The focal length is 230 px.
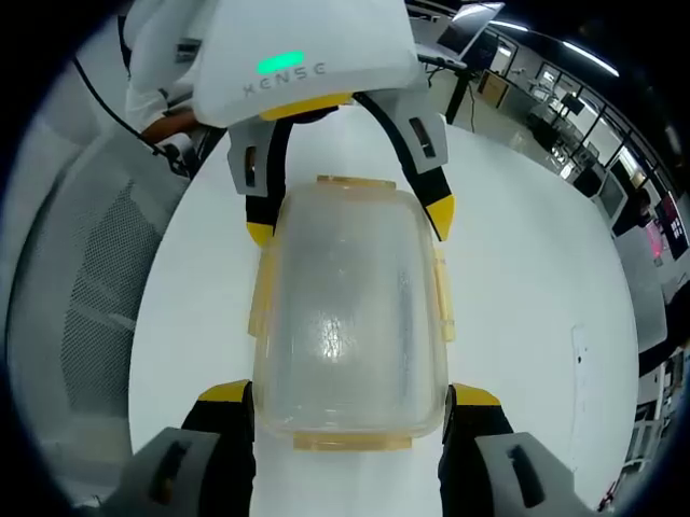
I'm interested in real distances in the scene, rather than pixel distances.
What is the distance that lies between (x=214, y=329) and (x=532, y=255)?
16.10 inches

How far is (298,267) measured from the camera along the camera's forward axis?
163 millimetres

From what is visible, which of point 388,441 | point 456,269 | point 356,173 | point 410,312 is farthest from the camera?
point 356,173

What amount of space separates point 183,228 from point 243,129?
0.181 m

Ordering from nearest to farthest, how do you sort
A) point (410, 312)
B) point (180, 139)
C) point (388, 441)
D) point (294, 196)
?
point (388, 441) → point (410, 312) → point (294, 196) → point (180, 139)

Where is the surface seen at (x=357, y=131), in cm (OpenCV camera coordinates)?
(1.9, -23.9, 32.4)

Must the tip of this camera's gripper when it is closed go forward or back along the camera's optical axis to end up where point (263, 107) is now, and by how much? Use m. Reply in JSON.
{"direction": "back", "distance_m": 0.087}

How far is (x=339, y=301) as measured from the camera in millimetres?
157

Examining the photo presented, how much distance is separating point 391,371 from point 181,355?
0.616 feet

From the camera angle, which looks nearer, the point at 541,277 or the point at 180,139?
the point at 541,277

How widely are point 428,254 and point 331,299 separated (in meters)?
0.086

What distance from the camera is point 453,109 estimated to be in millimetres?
529

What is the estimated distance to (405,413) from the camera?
0.123 m

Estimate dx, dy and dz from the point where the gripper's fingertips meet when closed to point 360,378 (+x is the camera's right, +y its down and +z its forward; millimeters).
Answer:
(-2, 11, 7)

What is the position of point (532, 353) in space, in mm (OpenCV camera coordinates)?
(221, 94, 191)

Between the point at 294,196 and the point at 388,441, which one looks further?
the point at 294,196

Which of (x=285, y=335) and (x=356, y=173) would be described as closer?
(x=285, y=335)

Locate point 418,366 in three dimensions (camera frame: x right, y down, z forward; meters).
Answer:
(0.049, 0.061, 0.138)

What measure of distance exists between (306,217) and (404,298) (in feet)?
0.324

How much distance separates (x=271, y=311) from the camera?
5.90 inches

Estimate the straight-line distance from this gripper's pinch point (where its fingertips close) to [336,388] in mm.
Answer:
24

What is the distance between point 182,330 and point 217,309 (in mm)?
45

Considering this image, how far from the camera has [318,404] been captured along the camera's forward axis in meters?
0.126

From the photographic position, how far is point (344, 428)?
11.8 centimetres

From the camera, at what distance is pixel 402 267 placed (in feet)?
0.554

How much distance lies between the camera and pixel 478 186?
0.296m

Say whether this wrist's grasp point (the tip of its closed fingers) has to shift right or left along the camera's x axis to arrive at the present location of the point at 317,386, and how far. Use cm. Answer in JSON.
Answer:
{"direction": "left", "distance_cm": 2.9}
